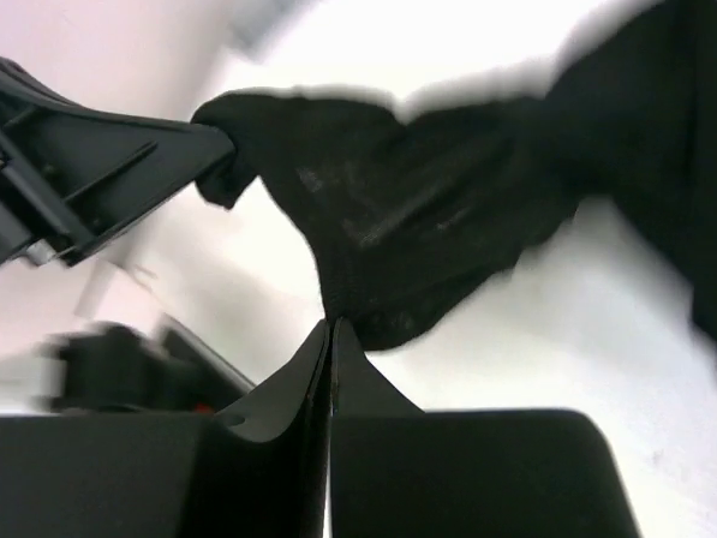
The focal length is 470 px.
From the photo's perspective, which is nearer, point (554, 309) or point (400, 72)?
point (554, 309)

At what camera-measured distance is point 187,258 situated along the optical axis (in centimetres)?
59.9

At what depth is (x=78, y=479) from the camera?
0.031 metres

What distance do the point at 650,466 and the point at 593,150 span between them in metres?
0.189

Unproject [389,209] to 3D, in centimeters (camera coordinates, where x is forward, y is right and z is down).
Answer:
(20.1, 1.3, -2.5)

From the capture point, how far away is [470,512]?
0.029 metres

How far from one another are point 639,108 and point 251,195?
1.331 ft

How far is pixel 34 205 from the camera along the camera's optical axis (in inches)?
7.99

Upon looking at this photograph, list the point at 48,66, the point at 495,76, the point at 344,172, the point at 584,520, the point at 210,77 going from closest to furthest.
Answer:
the point at 584,520
the point at 344,172
the point at 495,76
the point at 48,66
the point at 210,77

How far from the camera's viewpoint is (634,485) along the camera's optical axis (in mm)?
279

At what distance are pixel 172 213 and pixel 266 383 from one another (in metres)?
0.614

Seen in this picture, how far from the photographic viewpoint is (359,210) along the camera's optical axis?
0.650 ft

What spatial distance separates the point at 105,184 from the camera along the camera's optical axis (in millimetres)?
217

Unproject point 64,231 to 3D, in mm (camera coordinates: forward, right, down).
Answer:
(207, -132, -17)

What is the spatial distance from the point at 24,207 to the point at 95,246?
1.29 inches

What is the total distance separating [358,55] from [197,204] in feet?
0.917

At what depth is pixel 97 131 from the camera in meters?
0.215

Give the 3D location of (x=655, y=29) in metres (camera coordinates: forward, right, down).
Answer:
(0.308, 0.194, -0.157)

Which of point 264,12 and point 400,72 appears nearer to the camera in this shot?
point 400,72

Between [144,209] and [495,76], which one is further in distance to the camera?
[495,76]

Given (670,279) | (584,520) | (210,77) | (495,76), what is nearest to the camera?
(584,520)

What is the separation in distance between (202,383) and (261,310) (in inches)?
3.95

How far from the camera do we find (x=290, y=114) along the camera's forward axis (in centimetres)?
22.6
